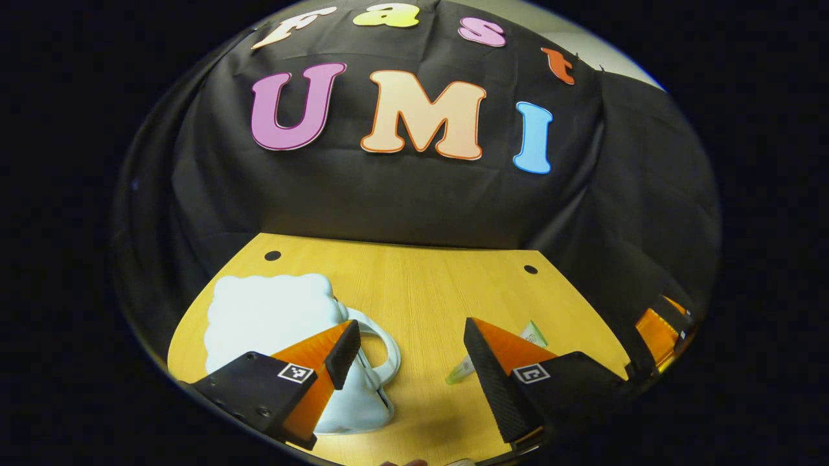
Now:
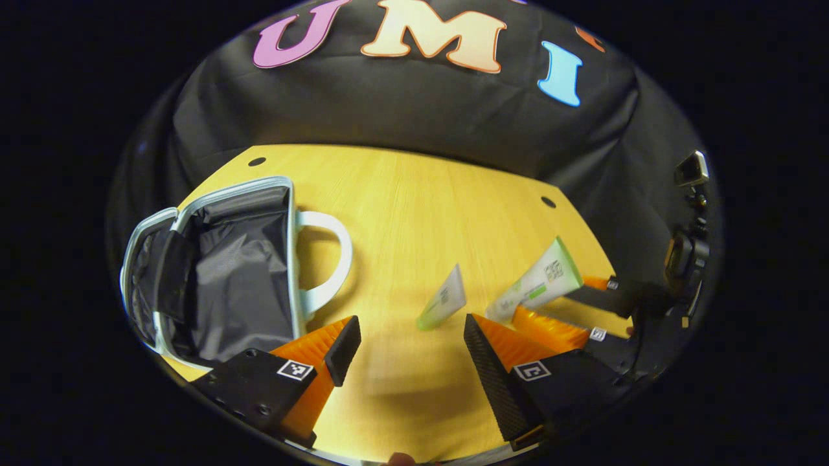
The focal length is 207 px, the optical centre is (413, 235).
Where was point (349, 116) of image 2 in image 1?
[355, 215]
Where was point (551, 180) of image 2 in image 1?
[531, 246]
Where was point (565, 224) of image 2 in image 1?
[548, 287]
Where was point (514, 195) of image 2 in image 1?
[500, 270]
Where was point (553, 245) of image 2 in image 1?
[526, 331]
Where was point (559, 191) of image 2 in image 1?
[540, 254]
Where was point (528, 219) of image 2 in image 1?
[514, 291]
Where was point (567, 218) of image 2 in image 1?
[549, 280]
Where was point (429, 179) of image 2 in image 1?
[431, 270]
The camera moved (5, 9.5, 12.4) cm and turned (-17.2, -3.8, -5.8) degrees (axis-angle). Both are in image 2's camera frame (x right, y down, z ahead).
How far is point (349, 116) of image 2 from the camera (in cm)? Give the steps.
Match in image 1: (355, 215)
Lens distortion: too large to triangulate
Depth ~ 45.4 cm
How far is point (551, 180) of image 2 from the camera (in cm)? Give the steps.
Match in image 1: (531, 246)
Lens distortion: too large to triangulate
Depth ~ 59.3 cm
